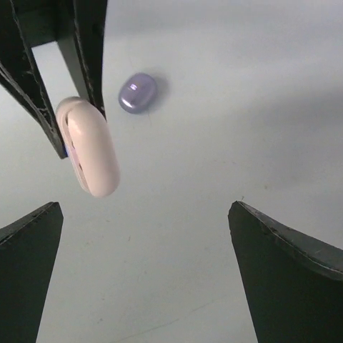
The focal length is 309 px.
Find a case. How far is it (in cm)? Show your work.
Pixel: (91, 146)
Edges: (73, 97), (105, 194)
Span in pixels = sqrt((105 - 73)^2 + (194 - 97)^2) = 102 px
Actual span: about 6.4 cm
Distance = focal length * actual span / span in pixels = 309 * 6.4 / 102 = 19.4 cm
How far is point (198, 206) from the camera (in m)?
0.438
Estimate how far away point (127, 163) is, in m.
0.446
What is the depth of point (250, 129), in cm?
47.2
